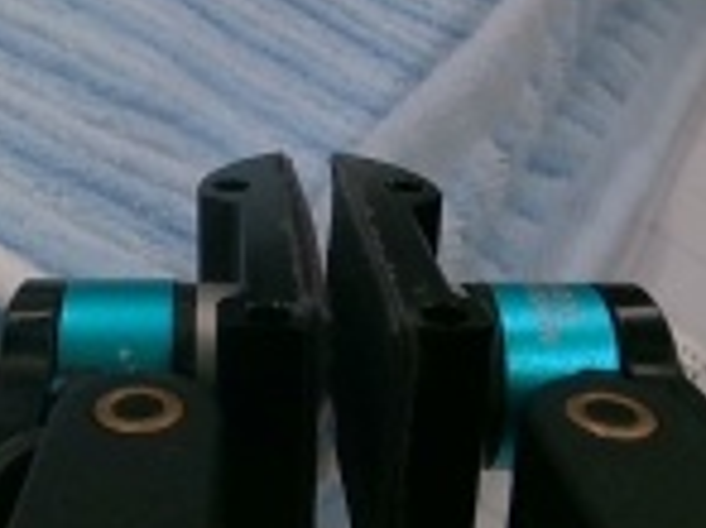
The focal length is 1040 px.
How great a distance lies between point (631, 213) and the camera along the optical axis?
21.0 centimetres

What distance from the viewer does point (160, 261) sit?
0.152m

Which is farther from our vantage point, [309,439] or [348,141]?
[348,141]

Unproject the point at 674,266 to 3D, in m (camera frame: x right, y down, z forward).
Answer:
(0.059, 0.000, 0.205)

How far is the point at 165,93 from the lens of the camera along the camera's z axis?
17.7cm

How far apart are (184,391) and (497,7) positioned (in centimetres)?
16.8

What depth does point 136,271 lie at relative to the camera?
14.7 centimetres

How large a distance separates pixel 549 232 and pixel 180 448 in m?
0.137

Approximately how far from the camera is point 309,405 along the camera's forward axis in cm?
7.9

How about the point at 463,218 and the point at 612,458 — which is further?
the point at 463,218

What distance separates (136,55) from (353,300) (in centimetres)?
10.6

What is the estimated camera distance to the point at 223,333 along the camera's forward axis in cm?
7.9

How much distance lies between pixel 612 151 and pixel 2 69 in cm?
12.3

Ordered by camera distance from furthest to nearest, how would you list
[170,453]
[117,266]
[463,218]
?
[463,218] > [117,266] > [170,453]

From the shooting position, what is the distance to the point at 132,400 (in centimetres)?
7.0

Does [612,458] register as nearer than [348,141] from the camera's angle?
Yes

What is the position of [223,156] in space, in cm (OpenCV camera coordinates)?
(-2.2, -1.8, 17.2)

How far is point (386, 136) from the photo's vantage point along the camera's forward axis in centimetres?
17.8

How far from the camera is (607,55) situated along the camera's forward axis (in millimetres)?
243

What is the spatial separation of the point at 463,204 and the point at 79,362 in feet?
0.365

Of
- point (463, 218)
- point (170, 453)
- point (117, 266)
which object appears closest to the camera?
point (170, 453)

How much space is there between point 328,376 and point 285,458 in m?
0.016

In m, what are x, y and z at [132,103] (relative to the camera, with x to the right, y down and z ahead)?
(-0.038, -0.027, 0.172)
